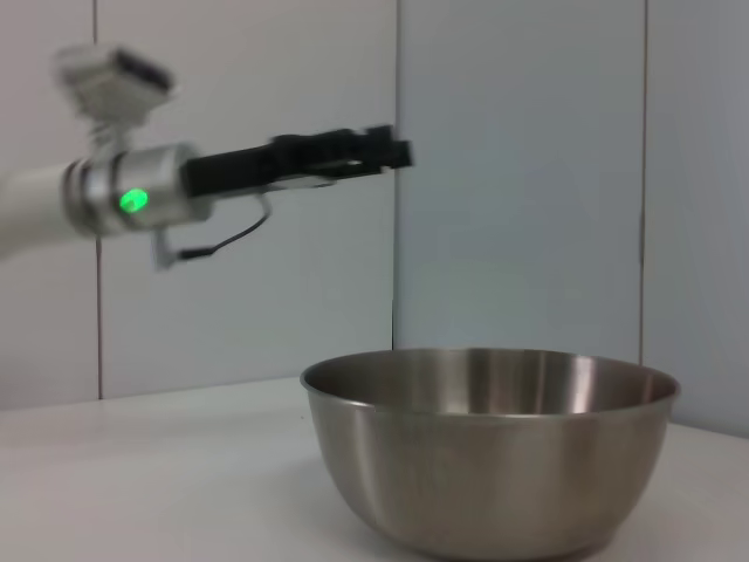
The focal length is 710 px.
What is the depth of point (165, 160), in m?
0.510
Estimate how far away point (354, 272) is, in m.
0.964
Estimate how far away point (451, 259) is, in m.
0.929
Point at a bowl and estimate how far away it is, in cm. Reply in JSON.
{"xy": [469, 453], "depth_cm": 35.6}
